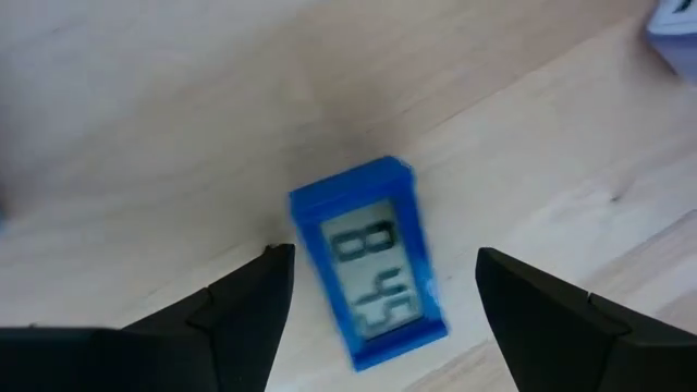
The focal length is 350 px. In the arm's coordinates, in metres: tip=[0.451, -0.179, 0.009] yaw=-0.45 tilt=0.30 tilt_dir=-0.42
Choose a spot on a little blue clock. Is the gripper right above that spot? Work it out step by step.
Little blue clock: pixel (370, 259)
Where the gripper would land: (383, 259)
Error right in the picture ~ -0.004 m
Error up in the picture ~ 0.001 m
Picture right, in the arm's axes = (cos(yaw), sin(yaw)) = (cos(-0.45), sin(-0.45)) = (0.900, -0.435)
Picture up, in the arm's axes = (-sin(yaw), cos(yaw)) = (0.435, 0.900)
Move = error right * picture right + error up * picture up = -0.004 * (0.900, -0.435) + 0.001 * (0.435, 0.900) = (-0.003, 0.003) m
Target = tip + move = (0.451, -0.179) + (-0.003, 0.003) = (0.448, -0.176) m
Length of the move = sqrt((-0.003)**2 + 0.003**2) = 0.004 m
Lined up (within 0.02 m)? 0.004 < 0.02, so yes
